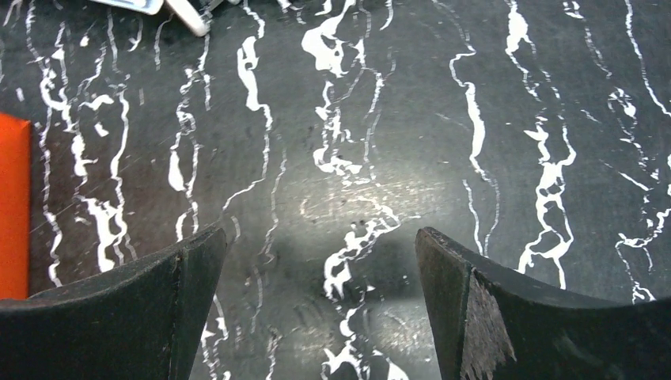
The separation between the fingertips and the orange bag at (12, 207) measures 0.218 metres.
